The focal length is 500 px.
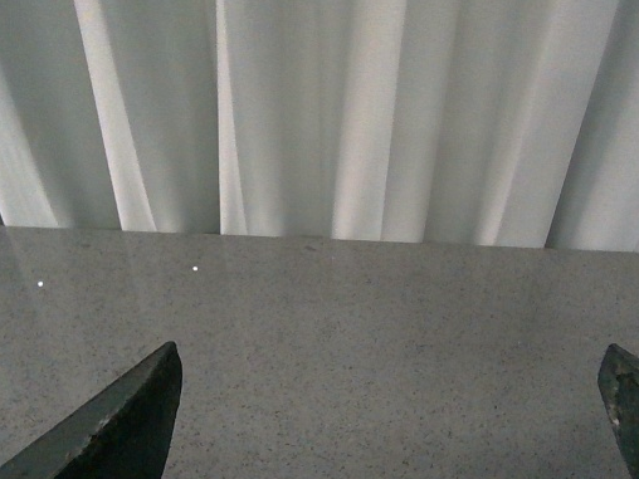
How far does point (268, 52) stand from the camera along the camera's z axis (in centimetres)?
54.9

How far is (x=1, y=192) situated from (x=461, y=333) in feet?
1.96

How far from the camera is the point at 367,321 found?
0.52 m

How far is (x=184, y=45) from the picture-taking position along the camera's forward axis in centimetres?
57.2

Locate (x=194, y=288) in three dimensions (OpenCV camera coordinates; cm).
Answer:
(-14.1, 5.6, 57.0)

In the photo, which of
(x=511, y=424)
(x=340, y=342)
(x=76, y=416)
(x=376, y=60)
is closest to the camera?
(x=76, y=416)

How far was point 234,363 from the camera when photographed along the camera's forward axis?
46.6 centimetres

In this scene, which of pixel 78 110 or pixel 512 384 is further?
pixel 78 110

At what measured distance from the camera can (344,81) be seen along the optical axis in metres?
0.57

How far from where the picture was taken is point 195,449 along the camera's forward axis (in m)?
0.39

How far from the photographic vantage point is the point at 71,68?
23.16 inches

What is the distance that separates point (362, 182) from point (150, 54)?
0.28m

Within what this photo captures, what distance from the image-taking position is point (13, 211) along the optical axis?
0.68m

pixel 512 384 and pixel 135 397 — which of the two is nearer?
pixel 135 397

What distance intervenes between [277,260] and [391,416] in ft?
0.88

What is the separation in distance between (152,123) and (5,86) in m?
0.16

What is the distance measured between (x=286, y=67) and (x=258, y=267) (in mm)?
233

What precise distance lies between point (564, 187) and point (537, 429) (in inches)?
13.40

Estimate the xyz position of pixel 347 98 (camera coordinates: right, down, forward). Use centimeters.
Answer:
(3.3, -16.0, 57.7)

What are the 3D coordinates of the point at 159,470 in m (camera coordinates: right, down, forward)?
(-0.029, 0.041, 0.089)

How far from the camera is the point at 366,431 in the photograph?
1.312 feet

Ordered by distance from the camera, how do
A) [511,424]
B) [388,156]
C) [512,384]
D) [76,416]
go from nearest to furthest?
[76,416]
[511,424]
[512,384]
[388,156]

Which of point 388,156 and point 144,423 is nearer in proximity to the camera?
point 144,423
